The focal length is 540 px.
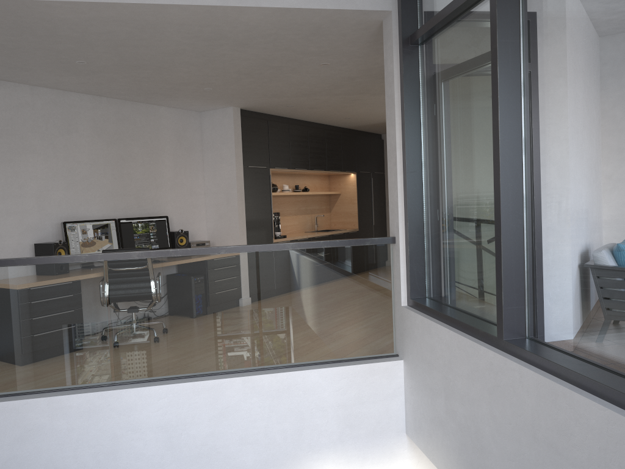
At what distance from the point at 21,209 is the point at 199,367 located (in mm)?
3003

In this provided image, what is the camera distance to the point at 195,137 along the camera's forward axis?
24.6ft

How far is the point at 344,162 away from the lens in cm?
972

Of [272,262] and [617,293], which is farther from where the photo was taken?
[272,262]

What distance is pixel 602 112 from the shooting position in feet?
6.94

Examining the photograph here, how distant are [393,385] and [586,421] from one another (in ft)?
6.56

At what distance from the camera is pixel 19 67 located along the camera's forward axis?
4.87 meters

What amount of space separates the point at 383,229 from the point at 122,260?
7.90 m

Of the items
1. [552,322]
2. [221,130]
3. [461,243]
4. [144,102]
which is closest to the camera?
[552,322]

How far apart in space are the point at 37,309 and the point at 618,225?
3.35 meters

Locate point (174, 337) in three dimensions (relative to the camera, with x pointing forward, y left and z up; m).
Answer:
(3.72, 0.95, -0.71)

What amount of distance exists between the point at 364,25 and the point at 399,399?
9.23ft

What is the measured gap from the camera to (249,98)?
6711 millimetres

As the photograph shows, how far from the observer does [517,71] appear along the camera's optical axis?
262 cm

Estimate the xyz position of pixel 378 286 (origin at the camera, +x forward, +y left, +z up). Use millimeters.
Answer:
(4003, -490, -381)

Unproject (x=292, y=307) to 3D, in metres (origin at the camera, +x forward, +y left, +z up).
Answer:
(3.88, 0.15, -0.52)

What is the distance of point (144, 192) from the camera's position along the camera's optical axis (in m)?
6.76

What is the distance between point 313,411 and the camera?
3.84 metres

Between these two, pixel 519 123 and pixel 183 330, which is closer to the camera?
pixel 519 123

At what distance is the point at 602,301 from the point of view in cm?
217

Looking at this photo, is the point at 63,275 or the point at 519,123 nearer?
the point at 519,123

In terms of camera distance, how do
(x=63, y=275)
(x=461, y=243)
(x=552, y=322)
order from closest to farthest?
(x=552, y=322) → (x=461, y=243) → (x=63, y=275)

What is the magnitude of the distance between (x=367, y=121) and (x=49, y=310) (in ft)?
21.9
